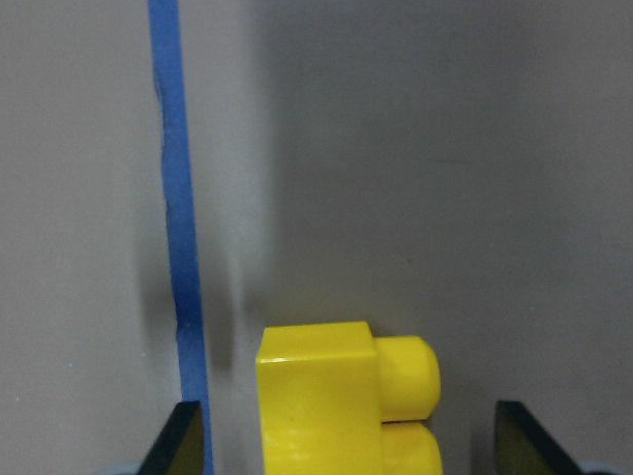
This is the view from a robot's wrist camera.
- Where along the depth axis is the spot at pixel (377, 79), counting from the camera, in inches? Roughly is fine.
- 6 inches.
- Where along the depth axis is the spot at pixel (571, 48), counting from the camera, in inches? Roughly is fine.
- 6 inches.
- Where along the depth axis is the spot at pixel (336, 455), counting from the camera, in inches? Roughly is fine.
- 6 inches.
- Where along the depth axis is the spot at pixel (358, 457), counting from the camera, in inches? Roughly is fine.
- 6 inches.
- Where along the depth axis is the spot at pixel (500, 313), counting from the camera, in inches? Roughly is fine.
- 7 inches.
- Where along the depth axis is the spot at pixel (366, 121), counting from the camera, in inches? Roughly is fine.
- 7 inches.
